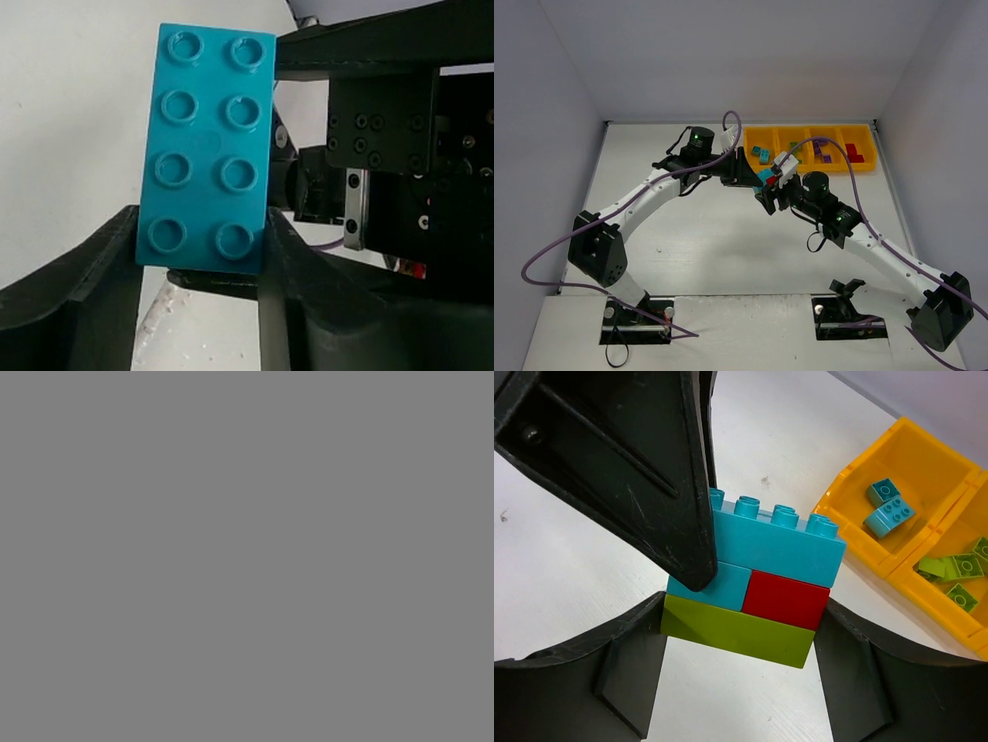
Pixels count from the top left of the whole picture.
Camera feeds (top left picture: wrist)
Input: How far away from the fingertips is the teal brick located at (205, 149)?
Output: 2.9 cm
